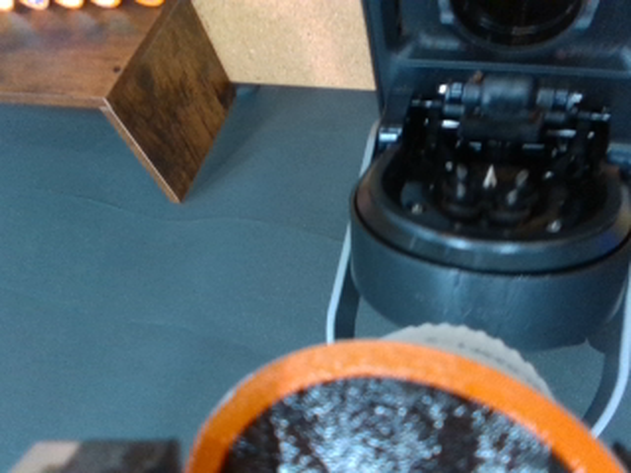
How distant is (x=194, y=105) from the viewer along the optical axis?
0.676 m

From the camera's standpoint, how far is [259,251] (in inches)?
23.16

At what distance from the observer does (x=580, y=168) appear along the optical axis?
0.851 feet

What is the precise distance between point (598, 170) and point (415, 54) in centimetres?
9.1

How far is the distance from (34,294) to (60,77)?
21.8 cm

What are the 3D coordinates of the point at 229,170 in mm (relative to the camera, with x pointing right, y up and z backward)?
(-106, 72, -664)

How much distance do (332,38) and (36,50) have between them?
0.301 metres

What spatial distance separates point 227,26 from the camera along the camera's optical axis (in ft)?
2.180

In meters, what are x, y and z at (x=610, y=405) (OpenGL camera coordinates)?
(0.106, -0.063, -0.226)

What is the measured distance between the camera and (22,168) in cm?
72.4

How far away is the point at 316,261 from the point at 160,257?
166 mm

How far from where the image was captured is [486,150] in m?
0.266

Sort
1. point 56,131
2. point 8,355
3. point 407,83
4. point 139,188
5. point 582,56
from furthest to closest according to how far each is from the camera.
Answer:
point 56,131 → point 139,188 → point 8,355 → point 407,83 → point 582,56

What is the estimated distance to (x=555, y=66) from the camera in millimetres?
247

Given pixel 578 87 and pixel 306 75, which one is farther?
pixel 306 75

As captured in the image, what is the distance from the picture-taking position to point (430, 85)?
0.275 metres

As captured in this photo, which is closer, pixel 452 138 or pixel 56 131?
pixel 452 138

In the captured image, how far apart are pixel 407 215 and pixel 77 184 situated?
578mm

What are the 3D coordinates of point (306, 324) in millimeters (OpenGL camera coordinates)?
(-17, -79, -533)

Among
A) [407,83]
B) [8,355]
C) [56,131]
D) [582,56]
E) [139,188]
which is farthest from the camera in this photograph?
[56,131]

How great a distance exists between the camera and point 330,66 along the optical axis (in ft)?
2.196

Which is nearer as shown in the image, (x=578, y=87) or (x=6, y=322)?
(x=578, y=87)
